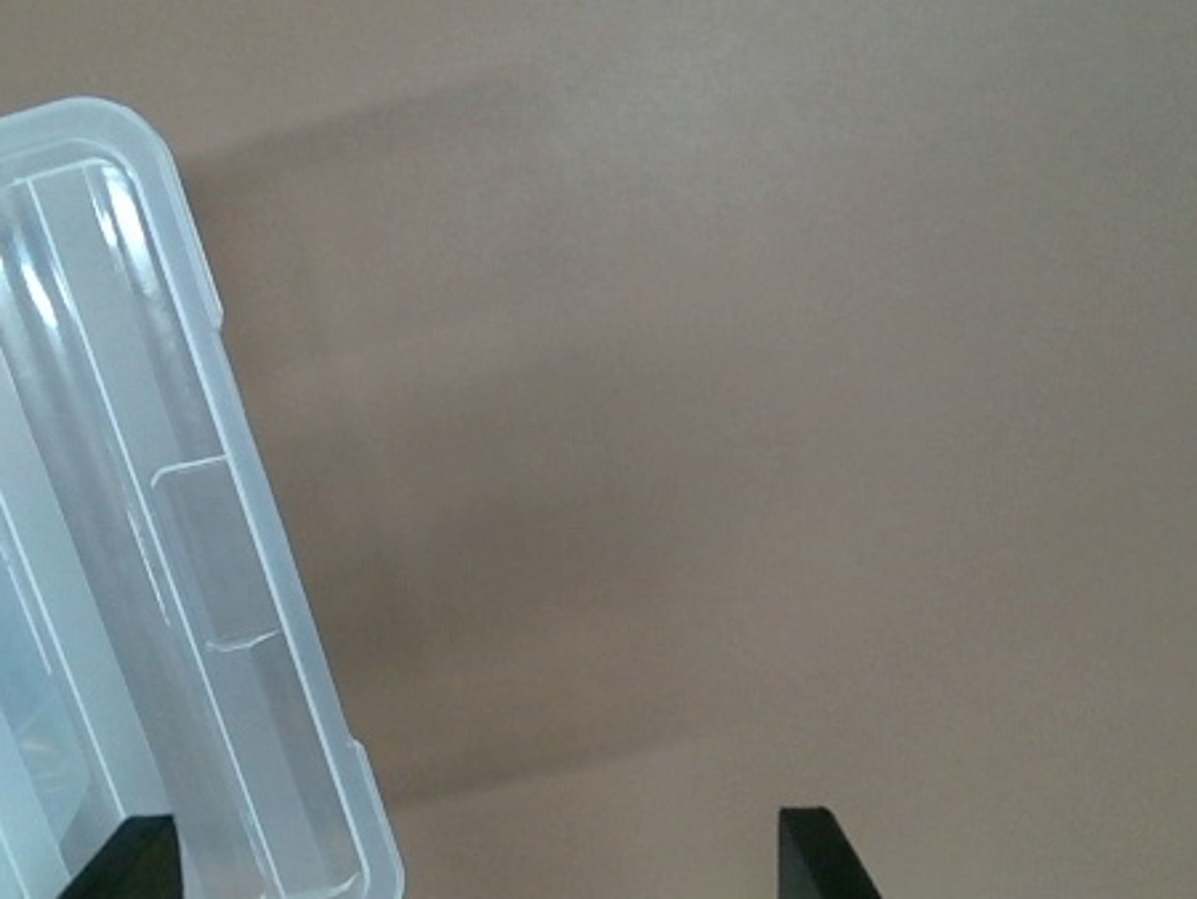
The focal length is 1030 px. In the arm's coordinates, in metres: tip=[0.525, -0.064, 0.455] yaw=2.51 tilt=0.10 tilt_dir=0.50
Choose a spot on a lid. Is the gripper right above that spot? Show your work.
Lid: at (1, 623)
Where the gripper would land: (555, 399)
Offset right in the picture ≈ -0.269 m
Offset up in the picture ≈ -0.086 m
Picture right, in the arm's axes = (cos(yaw), sin(yaw)) = (cos(2.51), sin(2.51)) = (-0.807, 0.590)
Picture up, in the arm's axes = (-sin(yaw), cos(yaw)) = (-0.590, -0.807)
Move = offset right * picture right + offset up * picture up = -0.269 * (-0.807, 0.590) + (-0.086) * (-0.590, -0.807) = (0.268, -0.089) m
Goal = tip + move = (0.525, -0.064) + (0.268, -0.089) = (0.793, -0.153) m
Distance to move = sqrt(0.268^2 + (-0.089)^2) = 0.282 m
Lined up (within 0.02 m)? 0.282 >= 0.02, so no
